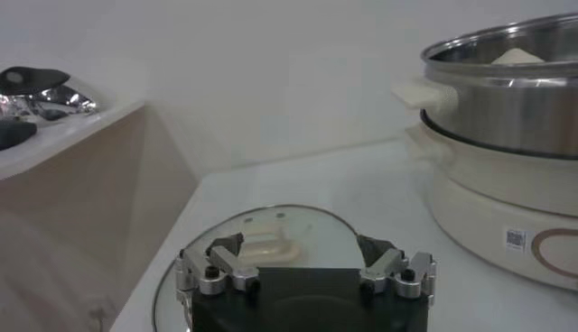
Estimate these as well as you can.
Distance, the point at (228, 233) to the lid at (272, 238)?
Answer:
Roughly 10.8cm.
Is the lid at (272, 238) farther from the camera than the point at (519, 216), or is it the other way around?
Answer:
The more distant is the lid at (272, 238).
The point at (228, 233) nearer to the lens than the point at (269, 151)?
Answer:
yes
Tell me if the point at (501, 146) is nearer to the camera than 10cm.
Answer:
no
